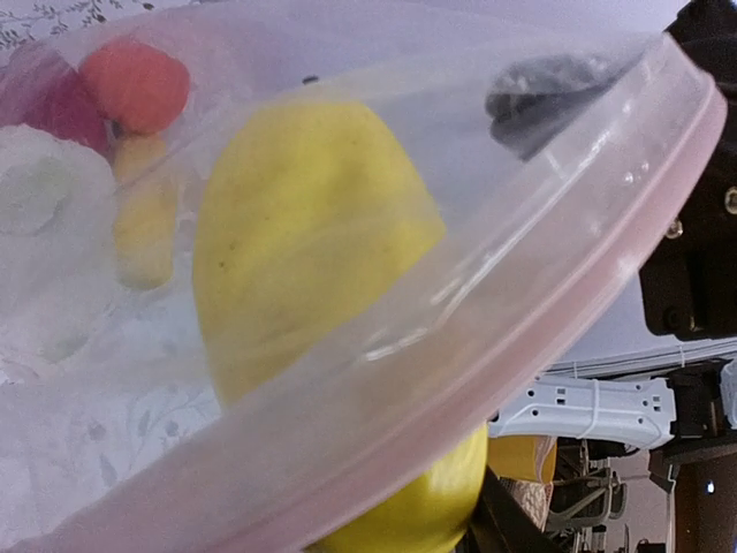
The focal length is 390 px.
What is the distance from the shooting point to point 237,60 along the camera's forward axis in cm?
36.5

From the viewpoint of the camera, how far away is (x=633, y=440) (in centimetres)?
28.8

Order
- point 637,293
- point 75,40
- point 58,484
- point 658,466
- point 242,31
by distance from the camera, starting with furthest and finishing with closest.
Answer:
1. point 637,293
2. point 242,31
3. point 658,466
4. point 75,40
5. point 58,484

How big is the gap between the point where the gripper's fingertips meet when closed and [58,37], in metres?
0.345

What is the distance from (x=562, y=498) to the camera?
1846 millimetres

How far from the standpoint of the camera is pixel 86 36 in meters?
0.219

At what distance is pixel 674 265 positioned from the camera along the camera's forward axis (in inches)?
3.66

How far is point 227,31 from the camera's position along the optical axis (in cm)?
35.0

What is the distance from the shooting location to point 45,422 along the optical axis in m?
0.169

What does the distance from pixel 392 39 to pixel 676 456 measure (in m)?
0.504

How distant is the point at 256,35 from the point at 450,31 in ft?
0.688

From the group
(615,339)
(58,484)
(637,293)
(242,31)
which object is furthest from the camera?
(615,339)

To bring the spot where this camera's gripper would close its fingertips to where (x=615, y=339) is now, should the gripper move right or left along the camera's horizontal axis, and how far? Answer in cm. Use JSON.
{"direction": "right", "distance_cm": 39.3}

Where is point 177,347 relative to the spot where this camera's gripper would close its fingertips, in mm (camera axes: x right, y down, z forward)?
(-137, 3, 168)

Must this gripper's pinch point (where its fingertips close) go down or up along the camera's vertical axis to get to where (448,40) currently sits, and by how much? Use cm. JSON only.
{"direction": "up", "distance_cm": 28.8}

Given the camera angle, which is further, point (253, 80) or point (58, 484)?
point (253, 80)

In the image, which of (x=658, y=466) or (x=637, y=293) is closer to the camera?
(x=658, y=466)

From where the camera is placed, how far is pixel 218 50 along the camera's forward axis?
0.341m

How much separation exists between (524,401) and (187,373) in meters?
0.278

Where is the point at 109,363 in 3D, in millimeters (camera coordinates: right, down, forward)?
(-167, 60, 216)

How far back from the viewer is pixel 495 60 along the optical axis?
13.29 inches

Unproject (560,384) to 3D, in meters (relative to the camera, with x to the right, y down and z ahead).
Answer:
(0.179, 0.103, 0.320)

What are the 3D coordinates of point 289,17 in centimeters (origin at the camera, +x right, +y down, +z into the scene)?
(-8.2, -27.6, 36.1)

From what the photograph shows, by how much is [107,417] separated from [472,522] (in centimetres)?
23.5

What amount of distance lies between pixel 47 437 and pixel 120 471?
0.054m

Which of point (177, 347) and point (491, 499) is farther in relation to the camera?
point (177, 347)

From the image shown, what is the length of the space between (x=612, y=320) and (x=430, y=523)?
0.577 m
